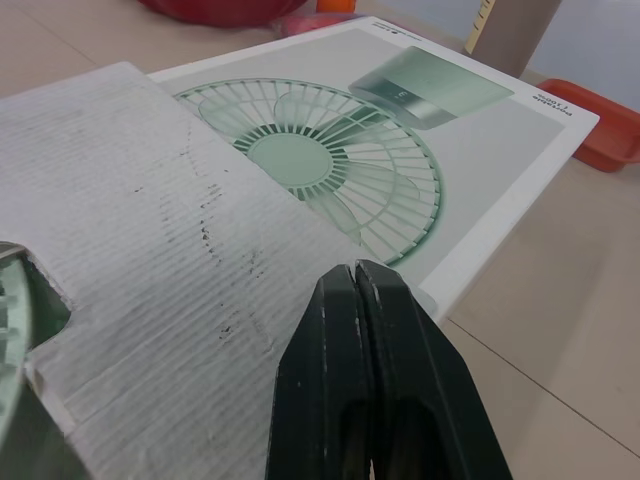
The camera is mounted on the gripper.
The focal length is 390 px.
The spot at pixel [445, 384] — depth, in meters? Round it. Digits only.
0.06

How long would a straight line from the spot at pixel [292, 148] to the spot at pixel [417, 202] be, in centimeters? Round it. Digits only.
5

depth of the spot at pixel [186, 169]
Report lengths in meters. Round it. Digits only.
0.13

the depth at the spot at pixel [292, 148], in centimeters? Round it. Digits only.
16

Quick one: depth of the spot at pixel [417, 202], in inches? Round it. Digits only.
6

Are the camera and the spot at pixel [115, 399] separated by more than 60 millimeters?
Yep.

